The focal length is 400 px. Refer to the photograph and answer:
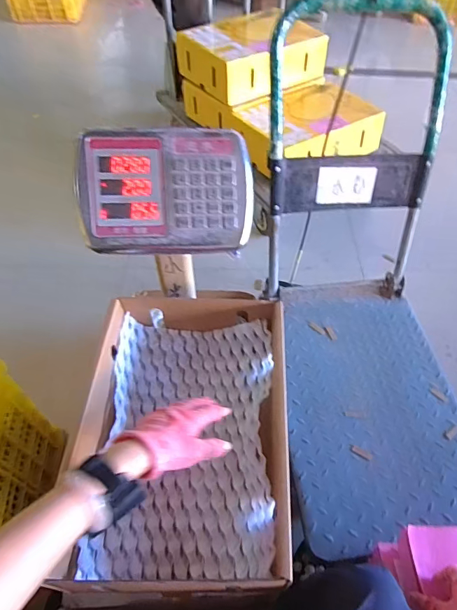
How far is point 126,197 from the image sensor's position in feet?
1.995

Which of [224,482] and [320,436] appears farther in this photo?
[320,436]

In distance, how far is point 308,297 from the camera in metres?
1.062

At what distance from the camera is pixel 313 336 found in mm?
988

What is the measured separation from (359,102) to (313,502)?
4.002 feet

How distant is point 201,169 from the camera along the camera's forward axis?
60.6 cm

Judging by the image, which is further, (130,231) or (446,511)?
(446,511)

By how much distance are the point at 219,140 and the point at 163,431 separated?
16.05 inches

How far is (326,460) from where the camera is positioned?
0.770 meters

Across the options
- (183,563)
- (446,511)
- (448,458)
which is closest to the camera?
(183,563)

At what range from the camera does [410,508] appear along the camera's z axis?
27.42 inches

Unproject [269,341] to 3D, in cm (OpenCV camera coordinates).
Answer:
(6.9, 6.3, 65.8)

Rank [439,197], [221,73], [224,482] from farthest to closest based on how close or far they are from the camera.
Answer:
[439,197], [221,73], [224,482]

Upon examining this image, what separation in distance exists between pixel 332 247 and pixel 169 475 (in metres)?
1.047

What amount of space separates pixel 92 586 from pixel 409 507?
22.72 inches

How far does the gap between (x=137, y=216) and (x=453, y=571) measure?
65.7 centimetres

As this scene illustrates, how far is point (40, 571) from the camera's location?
32.1 cm

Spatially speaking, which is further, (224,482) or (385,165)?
(385,165)

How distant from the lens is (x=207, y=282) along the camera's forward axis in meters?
1.696

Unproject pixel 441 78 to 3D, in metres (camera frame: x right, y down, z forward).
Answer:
(0.419, -0.433, 0.822)

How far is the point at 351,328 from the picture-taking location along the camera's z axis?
0.995m

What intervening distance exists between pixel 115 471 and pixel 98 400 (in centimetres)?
19.9

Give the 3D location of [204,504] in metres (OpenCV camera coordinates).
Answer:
(-0.033, 0.277, 0.531)
